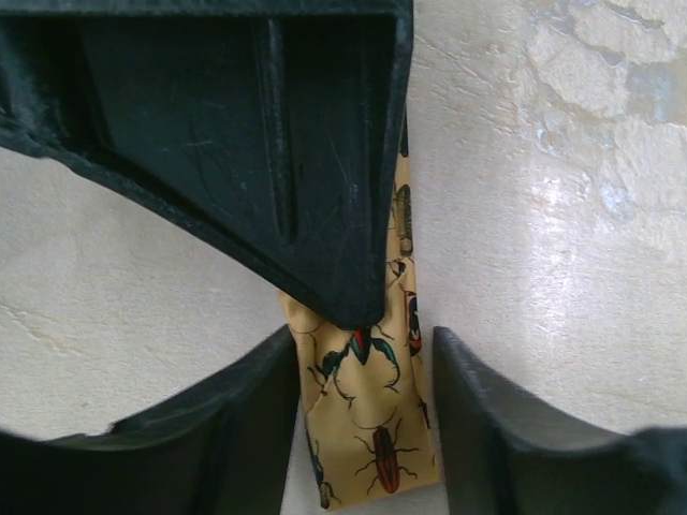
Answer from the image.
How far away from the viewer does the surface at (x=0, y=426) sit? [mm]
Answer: 171 millimetres
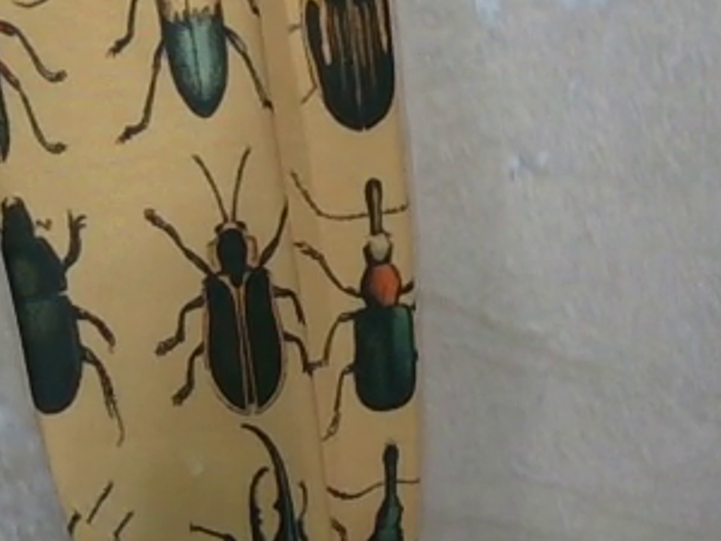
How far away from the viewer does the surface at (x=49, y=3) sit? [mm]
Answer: 110 millimetres
